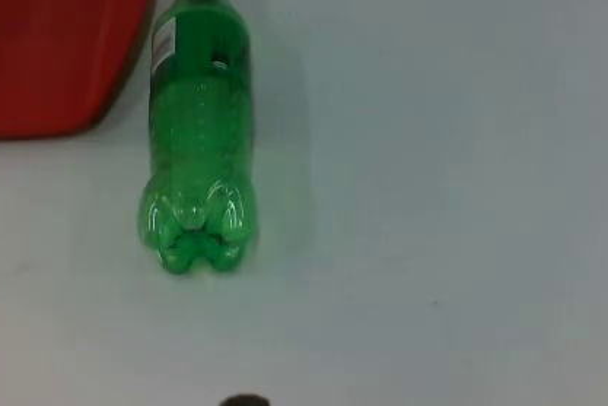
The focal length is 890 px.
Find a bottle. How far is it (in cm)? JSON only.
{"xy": [197, 215], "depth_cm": 44.8}
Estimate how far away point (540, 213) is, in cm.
49.8
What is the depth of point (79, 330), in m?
0.460
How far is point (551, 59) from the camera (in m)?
0.579
